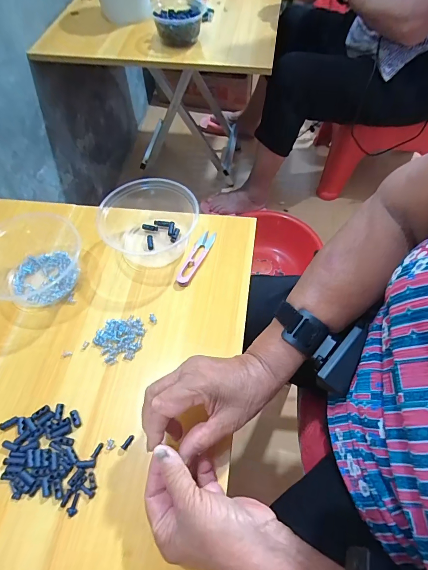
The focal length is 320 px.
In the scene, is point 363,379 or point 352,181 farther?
point 352,181

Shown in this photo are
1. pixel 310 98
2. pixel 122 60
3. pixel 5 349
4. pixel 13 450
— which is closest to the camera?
pixel 13 450

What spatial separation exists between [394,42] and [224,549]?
3.422ft

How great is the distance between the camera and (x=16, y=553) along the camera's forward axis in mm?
303

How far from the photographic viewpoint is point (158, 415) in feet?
0.904

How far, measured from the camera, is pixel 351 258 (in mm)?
303

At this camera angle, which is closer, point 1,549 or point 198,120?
point 1,549

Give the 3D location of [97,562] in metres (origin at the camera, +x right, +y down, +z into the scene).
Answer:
(-0.109, 0.263, 0.291)

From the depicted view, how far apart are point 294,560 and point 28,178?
3.081 ft

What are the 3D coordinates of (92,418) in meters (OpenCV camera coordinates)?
(-0.137, 0.153, 0.365)

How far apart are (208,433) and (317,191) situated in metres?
1.139

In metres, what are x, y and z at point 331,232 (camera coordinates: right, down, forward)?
(0.426, -0.183, 1.166)

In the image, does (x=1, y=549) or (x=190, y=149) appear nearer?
(x=1, y=549)

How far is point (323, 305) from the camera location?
0.309 meters

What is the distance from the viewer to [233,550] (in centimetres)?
22.0

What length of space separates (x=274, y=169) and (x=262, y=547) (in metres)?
1.038

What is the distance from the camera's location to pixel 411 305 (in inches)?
8.57

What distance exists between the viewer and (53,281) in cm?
46.7

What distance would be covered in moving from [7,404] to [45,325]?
104 millimetres

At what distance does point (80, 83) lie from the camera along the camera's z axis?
1.044 metres

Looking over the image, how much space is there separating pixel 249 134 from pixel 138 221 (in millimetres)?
1052

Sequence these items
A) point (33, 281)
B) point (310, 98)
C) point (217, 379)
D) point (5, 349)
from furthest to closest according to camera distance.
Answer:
point (310, 98) > point (33, 281) > point (5, 349) > point (217, 379)

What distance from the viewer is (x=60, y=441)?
352 millimetres
